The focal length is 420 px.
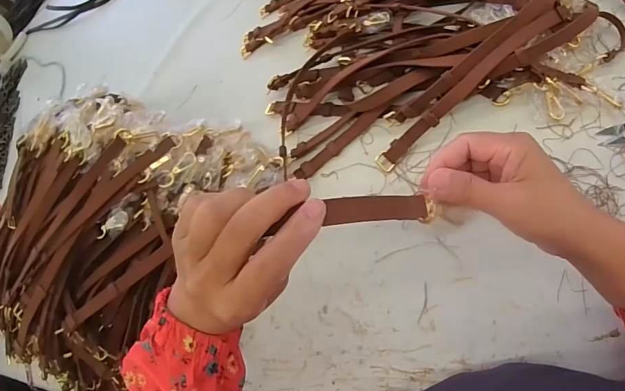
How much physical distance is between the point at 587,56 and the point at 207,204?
0.435 meters

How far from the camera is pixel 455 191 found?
27.9cm

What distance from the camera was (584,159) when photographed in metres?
0.370

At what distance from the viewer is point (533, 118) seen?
0.407 m

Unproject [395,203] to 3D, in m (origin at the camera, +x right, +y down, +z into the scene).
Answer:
(0.055, 0.005, 0.277)

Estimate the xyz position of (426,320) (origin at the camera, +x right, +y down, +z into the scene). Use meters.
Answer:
(0.113, 0.127, 0.403)

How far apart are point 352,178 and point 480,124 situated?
157 mm

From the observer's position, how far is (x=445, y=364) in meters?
0.380

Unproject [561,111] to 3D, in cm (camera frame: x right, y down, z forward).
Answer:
(26.2, -9.3, 38.6)

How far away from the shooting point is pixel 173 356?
0.909 ft

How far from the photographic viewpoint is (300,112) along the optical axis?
53.3 cm

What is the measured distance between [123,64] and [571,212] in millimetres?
837

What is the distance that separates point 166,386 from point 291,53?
46.9cm

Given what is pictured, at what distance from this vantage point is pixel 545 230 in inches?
9.72

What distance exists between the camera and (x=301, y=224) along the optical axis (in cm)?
22.8

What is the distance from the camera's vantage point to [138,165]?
1.572ft
